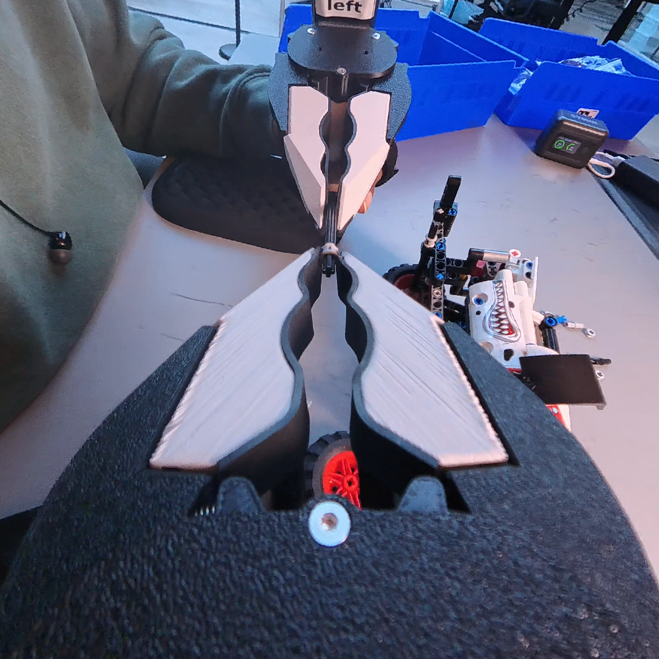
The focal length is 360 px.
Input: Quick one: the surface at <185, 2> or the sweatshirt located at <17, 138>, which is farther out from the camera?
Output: The surface at <185, 2>.
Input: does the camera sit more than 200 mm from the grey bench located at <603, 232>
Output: Yes.
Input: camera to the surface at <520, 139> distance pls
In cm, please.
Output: 55.3 cm.
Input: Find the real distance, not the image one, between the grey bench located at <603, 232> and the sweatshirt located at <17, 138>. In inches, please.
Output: 22.5 in.
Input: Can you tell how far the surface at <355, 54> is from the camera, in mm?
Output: 219 mm.
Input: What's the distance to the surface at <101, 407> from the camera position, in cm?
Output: 23.0 cm.
